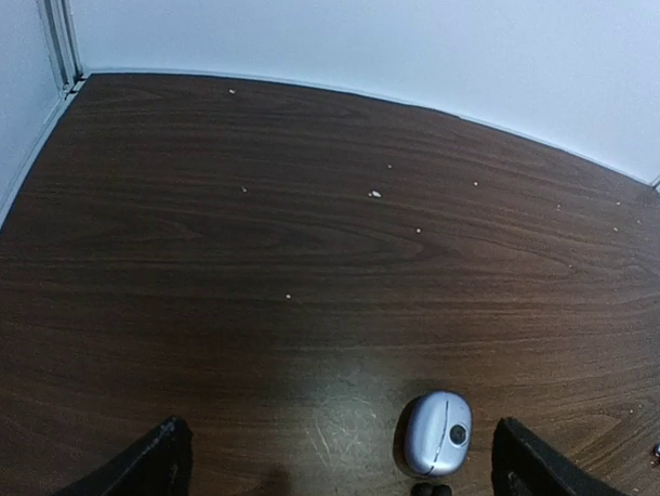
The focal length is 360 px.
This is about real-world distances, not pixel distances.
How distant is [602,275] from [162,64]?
0.639m

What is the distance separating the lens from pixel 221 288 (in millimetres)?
267

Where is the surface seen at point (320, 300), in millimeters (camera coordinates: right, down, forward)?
(-7, 41, 281)

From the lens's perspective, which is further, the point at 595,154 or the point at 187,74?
the point at 595,154

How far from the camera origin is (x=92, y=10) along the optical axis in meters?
0.326

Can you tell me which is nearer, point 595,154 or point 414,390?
point 414,390

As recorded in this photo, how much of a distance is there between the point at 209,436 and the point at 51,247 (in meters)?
0.205

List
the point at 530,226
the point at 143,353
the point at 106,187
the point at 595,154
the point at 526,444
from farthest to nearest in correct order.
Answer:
the point at 595,154, the point at 530,226, the point at 106,187, the point at 143,353, the point at 526,444

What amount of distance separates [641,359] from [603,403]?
11.5 centimetres

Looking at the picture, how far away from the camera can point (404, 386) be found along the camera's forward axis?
257mm

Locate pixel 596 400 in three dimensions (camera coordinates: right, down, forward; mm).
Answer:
(273, 155, 281)

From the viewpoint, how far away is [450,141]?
0.440 m

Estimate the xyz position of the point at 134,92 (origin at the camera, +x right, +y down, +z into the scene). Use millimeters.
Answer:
(-234, -186, 366)

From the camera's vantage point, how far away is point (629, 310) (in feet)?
1.185

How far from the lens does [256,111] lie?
38.7cm

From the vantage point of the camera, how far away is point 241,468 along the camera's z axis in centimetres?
20.2

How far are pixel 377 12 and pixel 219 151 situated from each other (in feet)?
0.834

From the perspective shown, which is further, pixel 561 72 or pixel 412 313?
pixel 561 72

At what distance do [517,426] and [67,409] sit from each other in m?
0.265

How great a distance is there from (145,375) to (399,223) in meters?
0.255

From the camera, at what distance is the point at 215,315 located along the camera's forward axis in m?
0.255

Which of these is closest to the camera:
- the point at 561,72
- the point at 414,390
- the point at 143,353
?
the point at 143,353

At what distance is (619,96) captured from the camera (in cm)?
45.0
